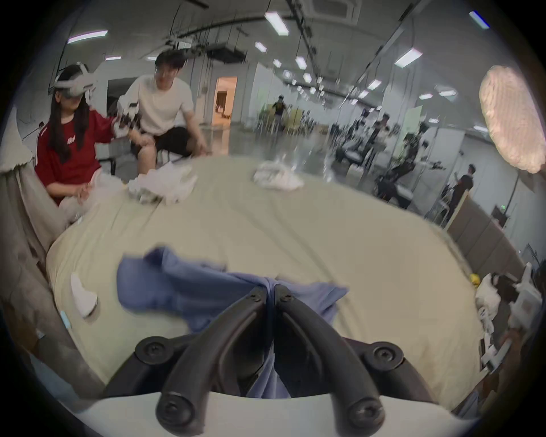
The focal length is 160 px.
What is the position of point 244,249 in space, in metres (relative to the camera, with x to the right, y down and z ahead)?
(-0.073, 0.076, 0.400)

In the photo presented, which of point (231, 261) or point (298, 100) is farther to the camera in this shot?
point (298, 100)

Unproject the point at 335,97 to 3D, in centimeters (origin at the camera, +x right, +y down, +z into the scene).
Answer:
(239.8, -471.0, 480.2)

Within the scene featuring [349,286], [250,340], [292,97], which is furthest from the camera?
[292,97]

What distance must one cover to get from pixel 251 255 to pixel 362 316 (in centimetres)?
30.6

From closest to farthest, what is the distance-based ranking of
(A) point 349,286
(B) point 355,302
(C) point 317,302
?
1. (C) point 317,302
2. (B) point 355,302
3. (A) point 349,286

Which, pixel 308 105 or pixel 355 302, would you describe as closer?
pixel 355 302

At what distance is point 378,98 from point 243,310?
7785 mm

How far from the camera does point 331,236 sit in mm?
510

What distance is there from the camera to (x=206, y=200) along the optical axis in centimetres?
53.7

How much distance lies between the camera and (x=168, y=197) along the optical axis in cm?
47.7

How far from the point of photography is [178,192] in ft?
1.698

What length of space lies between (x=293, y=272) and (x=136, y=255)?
1.284 feet

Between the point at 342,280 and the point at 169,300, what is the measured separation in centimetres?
38.6

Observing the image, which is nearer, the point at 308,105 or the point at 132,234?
the point at 132,234

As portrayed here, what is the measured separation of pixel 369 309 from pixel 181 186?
2.399 feet

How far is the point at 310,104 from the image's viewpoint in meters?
5.197

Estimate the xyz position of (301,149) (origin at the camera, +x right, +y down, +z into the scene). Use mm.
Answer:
(764, -1893, 4109)

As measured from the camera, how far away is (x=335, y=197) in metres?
0.781

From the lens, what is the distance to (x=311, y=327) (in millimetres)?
62

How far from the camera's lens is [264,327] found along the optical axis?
8.6cm

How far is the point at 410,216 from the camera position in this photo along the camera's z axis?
840mm

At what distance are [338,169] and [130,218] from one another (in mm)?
3628
